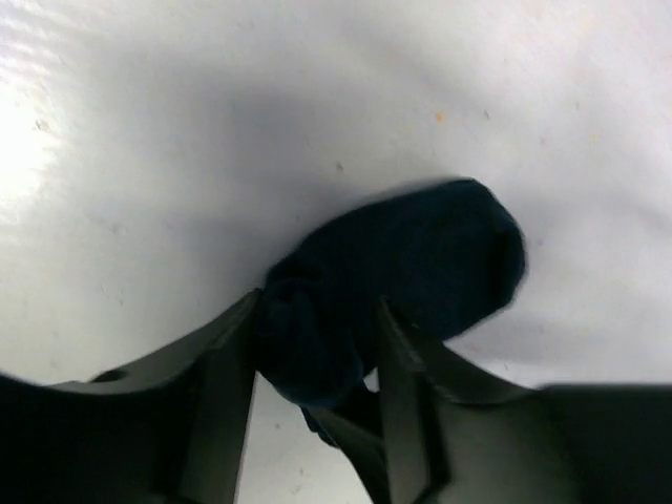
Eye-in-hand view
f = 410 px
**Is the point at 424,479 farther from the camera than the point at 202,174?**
nope

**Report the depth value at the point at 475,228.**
about 17.1 centimeters

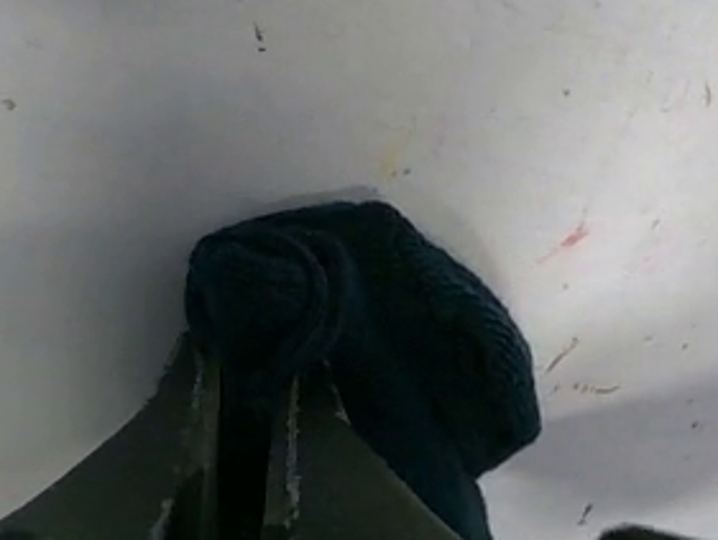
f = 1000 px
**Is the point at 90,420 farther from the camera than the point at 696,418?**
nope

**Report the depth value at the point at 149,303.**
about 15.2 centimeters

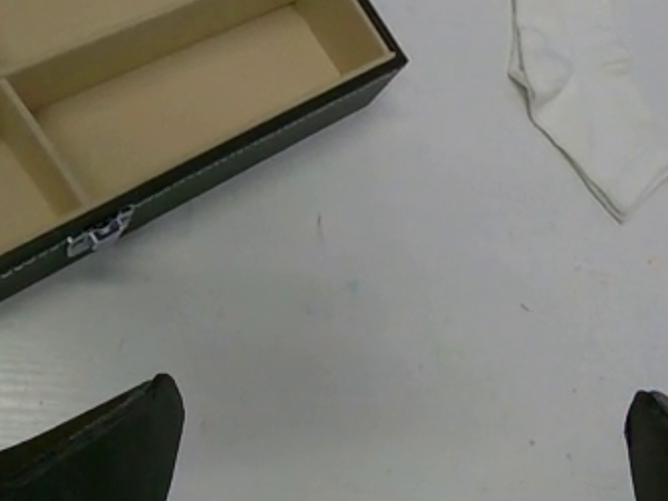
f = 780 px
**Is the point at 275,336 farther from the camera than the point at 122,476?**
yep

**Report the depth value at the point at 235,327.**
about 36.8 centimeters

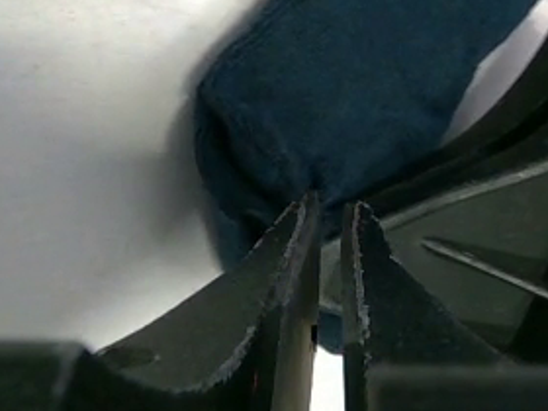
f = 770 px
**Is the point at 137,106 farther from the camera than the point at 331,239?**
nope

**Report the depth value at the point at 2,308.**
about 14.4 centimeters

